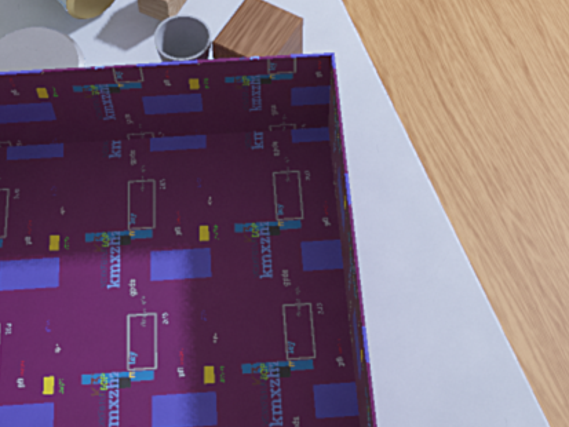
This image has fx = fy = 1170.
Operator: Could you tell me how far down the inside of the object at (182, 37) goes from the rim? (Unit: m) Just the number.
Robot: 0.037
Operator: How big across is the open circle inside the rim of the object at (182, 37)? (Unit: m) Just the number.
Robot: 0.042
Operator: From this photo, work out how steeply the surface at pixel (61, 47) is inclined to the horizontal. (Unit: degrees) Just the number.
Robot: 0
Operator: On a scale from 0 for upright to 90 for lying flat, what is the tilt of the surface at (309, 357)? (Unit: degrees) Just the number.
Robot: 90
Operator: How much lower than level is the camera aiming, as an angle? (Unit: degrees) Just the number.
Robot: 61
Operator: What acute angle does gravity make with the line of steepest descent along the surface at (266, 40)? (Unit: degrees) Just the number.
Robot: 90
